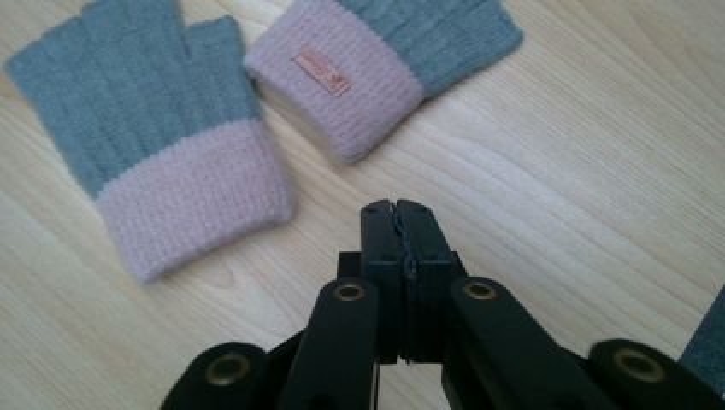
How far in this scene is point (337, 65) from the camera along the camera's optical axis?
19.2 cm

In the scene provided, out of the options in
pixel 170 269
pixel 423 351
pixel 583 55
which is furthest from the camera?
pixel 583 55

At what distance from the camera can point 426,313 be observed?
7.8 centimetres

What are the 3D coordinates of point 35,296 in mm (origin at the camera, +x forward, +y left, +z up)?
(176, 155, -43)

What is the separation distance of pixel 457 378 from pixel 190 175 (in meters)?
0.159

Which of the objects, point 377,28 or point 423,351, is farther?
point 377,28

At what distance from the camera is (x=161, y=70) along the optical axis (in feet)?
0.609

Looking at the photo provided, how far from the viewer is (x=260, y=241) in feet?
0.580

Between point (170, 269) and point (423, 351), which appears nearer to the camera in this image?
point (423, 351)

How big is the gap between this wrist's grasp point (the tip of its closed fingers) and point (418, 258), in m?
0.035

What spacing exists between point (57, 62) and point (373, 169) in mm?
173

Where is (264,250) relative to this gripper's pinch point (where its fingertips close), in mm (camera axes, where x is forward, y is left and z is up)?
(64, 55, -13)

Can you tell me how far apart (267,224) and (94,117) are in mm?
104

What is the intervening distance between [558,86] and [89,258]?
0.248 meters

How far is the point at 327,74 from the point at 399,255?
13.9 centimetres

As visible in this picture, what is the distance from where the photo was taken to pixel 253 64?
0.191 meters

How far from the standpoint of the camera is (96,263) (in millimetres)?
177

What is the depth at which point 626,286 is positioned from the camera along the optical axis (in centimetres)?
17.2

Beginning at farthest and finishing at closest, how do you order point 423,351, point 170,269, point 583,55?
point 583,55 > point 170,269 > point 423,351

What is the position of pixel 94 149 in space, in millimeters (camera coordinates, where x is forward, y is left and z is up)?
(180, 130, 28)

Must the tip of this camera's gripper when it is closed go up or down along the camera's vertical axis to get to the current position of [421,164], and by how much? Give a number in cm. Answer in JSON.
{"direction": "up", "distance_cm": 2.8}

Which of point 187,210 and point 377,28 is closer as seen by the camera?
point 187,210

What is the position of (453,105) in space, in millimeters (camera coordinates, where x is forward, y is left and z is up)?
(188, -47, 51)

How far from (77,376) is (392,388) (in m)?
0.144

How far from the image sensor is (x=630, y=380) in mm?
52

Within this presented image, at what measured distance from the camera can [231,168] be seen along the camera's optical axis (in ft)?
0.600

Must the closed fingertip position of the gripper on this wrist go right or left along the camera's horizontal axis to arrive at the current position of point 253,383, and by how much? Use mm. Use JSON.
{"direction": "left", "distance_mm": 24}
